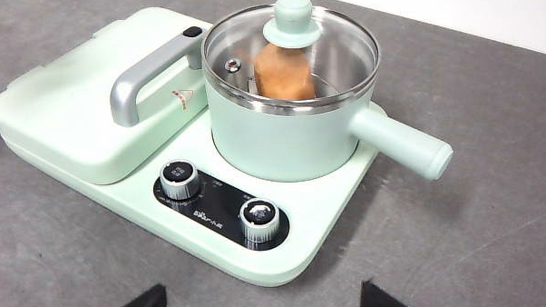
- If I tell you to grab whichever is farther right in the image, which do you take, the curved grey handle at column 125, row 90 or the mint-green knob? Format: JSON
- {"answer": "the mint-green knob"}
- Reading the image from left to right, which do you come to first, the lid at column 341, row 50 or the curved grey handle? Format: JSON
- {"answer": "the curved grey handle"}
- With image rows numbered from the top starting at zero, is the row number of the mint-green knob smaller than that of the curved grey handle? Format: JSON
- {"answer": "yes"}
